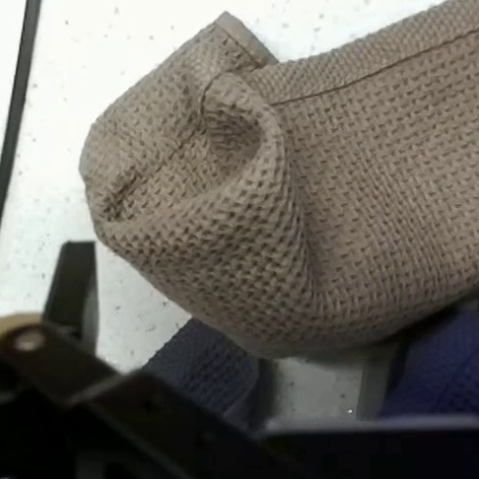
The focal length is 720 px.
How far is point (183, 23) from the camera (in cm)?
32.2
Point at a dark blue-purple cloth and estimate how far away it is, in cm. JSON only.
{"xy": [461, 378], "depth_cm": 27.0}
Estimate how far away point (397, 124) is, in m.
0.300
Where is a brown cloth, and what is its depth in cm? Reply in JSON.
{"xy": [264, 186], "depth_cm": 23.6}
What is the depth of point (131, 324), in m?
0.348
